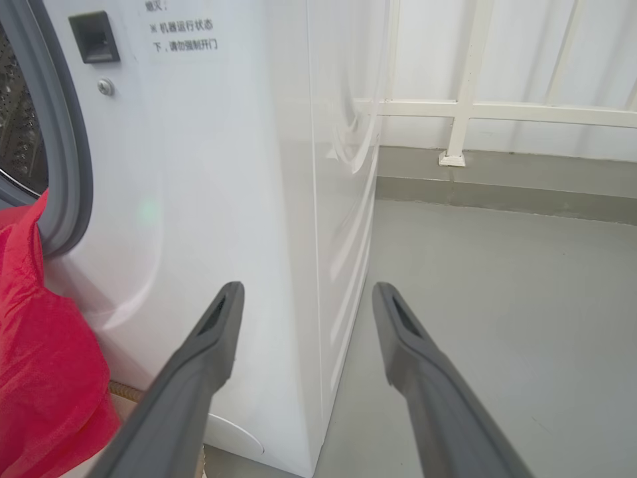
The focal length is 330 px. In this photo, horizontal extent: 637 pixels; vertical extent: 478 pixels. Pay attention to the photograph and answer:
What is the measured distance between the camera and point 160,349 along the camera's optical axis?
276 millimetres

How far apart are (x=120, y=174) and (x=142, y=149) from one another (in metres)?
0.032

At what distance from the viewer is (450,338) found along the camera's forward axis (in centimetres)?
58.4

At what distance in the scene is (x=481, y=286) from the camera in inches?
27.17

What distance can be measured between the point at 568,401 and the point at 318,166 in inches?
21.42

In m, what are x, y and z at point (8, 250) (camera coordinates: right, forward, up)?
(-0.266, 0.254, -0.010)

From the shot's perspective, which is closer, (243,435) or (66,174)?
(66,174)

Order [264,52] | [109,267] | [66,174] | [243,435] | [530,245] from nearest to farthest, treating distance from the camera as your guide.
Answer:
[264,52], [66,174], [109,267], [243,435], [530,245]

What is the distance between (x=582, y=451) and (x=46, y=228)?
0.665m

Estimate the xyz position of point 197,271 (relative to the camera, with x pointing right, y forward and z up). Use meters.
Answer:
(-0.077, 0.202, -0.021)

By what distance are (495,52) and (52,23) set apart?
1.004 metres

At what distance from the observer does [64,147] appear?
0.636ft

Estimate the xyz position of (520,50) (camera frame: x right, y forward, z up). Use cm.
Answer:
(52.0, 85.1, 48.5)

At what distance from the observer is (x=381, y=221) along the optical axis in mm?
897

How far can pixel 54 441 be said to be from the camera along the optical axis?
0.252 meters

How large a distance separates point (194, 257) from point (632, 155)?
50.58 inches

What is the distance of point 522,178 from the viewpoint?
931 millimetres

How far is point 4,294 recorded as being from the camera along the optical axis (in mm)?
250

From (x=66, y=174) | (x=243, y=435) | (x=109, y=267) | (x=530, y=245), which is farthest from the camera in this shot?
(x=530, y=245)

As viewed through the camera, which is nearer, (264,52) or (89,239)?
(264,52)

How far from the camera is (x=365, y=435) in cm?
45.2

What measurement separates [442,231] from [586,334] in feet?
1.189

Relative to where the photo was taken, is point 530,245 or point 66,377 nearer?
point 66,377
